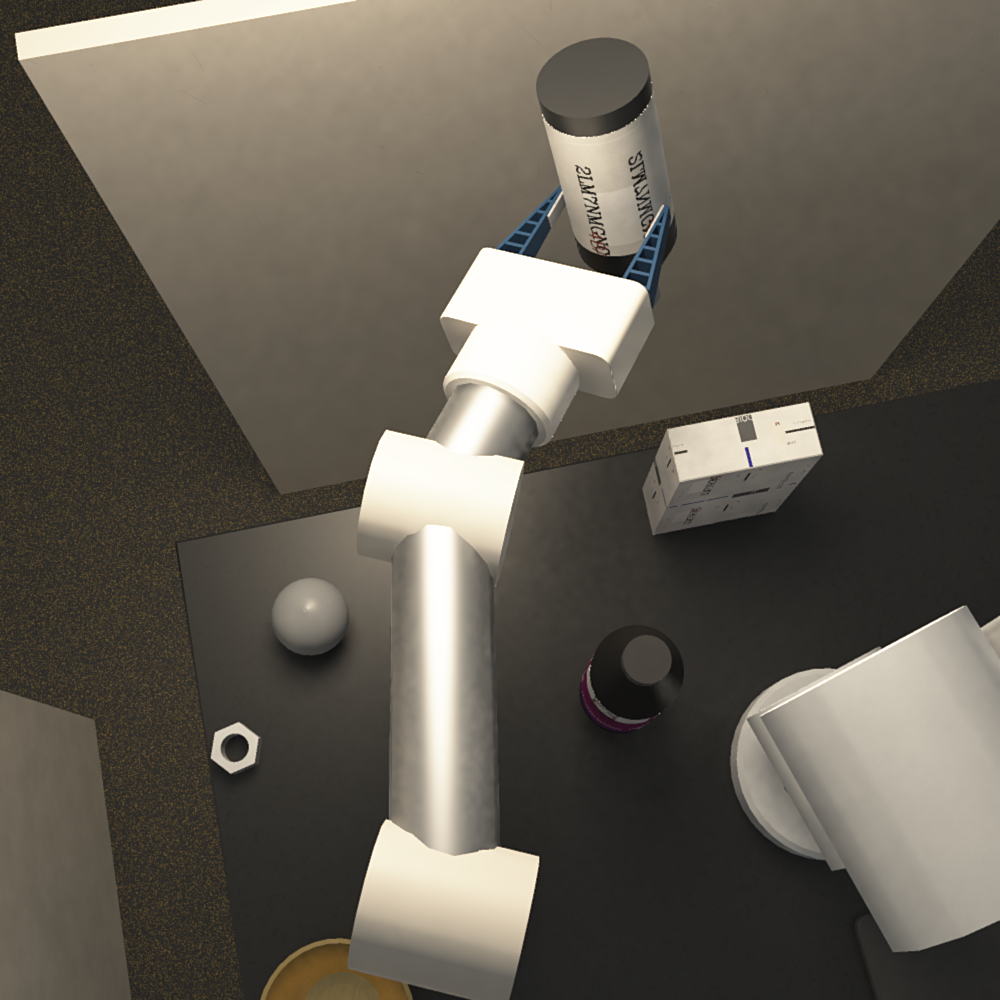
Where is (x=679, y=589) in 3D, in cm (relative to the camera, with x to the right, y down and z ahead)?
(13.7, 6.8, 103.9)

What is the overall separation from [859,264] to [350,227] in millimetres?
653

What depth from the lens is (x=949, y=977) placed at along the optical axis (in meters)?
0.96

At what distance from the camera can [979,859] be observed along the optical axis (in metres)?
0.54

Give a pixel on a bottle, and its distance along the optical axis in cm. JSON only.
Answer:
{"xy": [631, 678], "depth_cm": 84.0}

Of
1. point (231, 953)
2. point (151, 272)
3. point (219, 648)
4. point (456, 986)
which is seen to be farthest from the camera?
point (231, 953)

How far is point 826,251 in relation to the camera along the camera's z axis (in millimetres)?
1513

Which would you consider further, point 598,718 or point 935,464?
point 935,464

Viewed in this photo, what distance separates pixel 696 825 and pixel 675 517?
226 mm

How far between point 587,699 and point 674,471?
0.581ft

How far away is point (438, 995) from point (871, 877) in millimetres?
486

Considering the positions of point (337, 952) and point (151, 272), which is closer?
point (337, 952)

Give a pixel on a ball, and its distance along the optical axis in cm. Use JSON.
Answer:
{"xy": [310, 616], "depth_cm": 97.6}

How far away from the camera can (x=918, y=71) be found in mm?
1158

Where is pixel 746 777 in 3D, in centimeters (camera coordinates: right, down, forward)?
(17.5, 19.8, 97.0)

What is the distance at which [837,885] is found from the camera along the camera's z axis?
3.236ft

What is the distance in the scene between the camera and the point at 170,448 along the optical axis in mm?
2013

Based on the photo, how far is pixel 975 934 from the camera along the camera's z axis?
967 millimetres

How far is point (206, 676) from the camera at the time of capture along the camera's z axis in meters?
1.02
